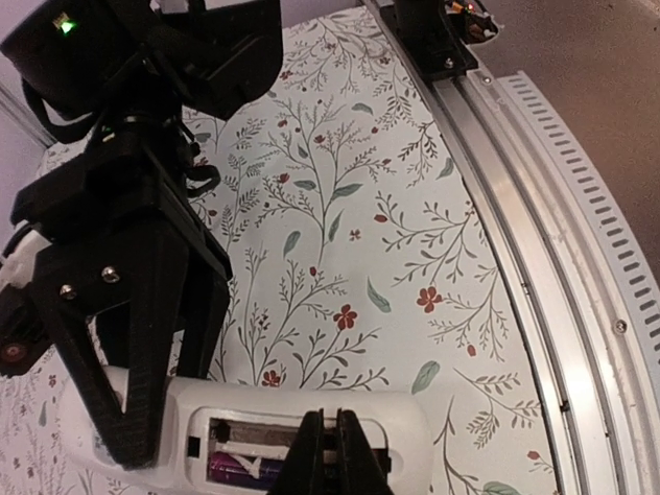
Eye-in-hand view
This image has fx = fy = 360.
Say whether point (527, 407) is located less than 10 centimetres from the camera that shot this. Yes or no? No.
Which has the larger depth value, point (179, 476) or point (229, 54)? point (229, 54)
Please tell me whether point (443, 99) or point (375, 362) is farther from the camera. point (443, 99)
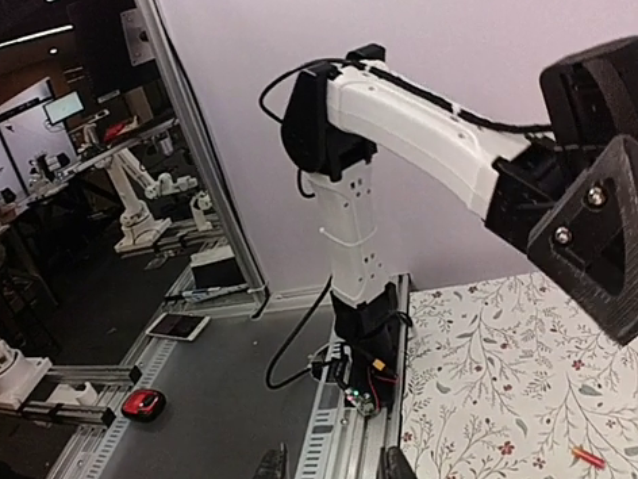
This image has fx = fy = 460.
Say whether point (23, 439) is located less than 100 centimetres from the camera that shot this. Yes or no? No.
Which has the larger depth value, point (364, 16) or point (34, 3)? point (34, 3)
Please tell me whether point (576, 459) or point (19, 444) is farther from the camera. point (19, 444)
